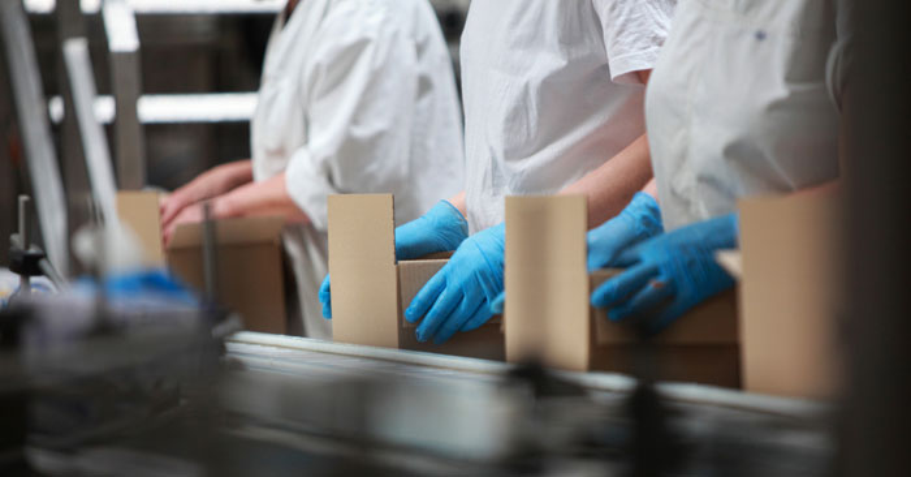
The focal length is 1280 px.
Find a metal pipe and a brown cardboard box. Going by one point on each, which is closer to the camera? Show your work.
Metal pipe: pixel (25, 241), depth ≈ 205.0 cm
Brown cardboard box: pixel (571, 314), depth ≈ 155.8 cm
Compare the depths: 155.8 < 205.0
Answer: brown cardboard box
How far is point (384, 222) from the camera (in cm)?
179.8
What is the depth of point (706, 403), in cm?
147.0
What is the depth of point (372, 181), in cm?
279.4
